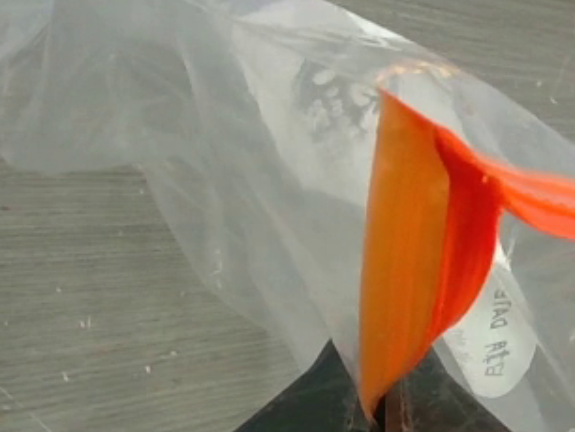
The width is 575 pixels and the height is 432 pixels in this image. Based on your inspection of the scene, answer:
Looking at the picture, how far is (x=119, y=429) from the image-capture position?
31.9 centimetres

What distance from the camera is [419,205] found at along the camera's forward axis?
9.6 cm

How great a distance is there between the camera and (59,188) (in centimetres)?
32.1

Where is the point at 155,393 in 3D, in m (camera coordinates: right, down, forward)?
(-0.057, 0.078, 0.330)

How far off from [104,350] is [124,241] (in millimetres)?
47

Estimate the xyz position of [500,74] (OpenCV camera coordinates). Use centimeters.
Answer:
(14.3, -9.5, 48.4)

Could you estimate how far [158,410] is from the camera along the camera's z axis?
0.329 meters

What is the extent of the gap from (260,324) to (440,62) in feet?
0.647

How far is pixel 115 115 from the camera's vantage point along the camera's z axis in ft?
1.092

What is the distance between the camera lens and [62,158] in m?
0.323

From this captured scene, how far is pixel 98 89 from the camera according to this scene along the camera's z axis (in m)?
0.329

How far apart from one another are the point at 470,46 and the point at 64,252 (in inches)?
11.38

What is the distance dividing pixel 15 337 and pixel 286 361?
4.91 inches

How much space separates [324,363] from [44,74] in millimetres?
245

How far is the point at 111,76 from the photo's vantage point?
332 mm

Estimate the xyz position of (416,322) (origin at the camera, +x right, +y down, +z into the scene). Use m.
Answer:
(0.017, 0.014, 0.098)

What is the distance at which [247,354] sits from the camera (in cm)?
35.5
